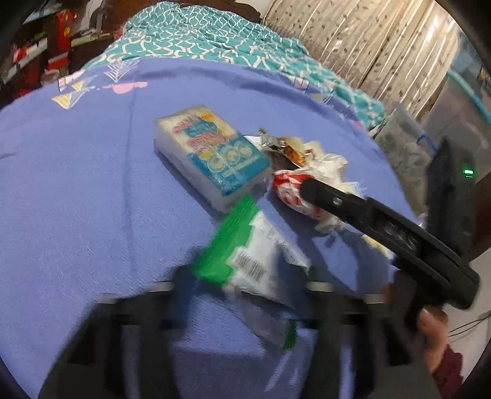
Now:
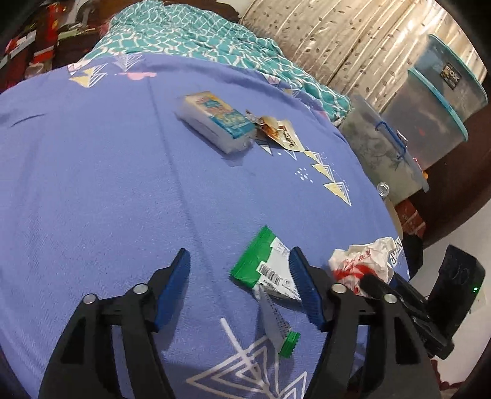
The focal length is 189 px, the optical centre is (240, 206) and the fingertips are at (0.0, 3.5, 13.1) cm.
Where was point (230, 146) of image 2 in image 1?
[222, 203]
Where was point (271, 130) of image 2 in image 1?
[296, 156]
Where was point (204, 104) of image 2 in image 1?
[186, 130]
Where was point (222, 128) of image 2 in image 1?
[207, 176]
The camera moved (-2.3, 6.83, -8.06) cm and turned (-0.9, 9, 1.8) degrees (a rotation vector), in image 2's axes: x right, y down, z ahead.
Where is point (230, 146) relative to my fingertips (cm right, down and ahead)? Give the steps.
Same point in image 1: (222, 203)
Lens distortion: small
Without the rotation = (222, 203) rotated by (0.9, -9, -1.8) degrees = (191, 201)
Parallax in y = 201 - 146 = 55 px
Pixels from centre = 201 - 206 = -5 px
Depth = (focal length * move down - pixels from centre * move ahead) / parallax = (189 * 6.83 - (-5) * (-8.06)) / 55 = (1290.87 - 40.3) / 55 = 1250.57 / 55 = 22.7 cm
Right of the camera ≈ -1.3 cm
Down from the camera ≈ -7.4 cm
From the fingertips = (right, down, depth) - fingertips = (-1.3, -7.4, 22.7) - (0.0, 3.5, 13.1) = (-1.3, -10.9, 9.6) cm
Between the fingers? no
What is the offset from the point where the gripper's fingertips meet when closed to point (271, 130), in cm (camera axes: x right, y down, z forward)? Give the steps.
Same point in image 1: (296, 156)
Lens distortion: too large to triangulate
Estimated depth ≈ 29.2 cm
Right of the camera ≈ 5.0 cm
Down from the camera ≈ -12.4 cm
From the fingertips = (right, down, depth) - fingertips = (5.0, -12.4, 29.2) - (0.0, 3.5, 13.1) = (5.0, -15.9, 16.1) cm
Between the fingers? no
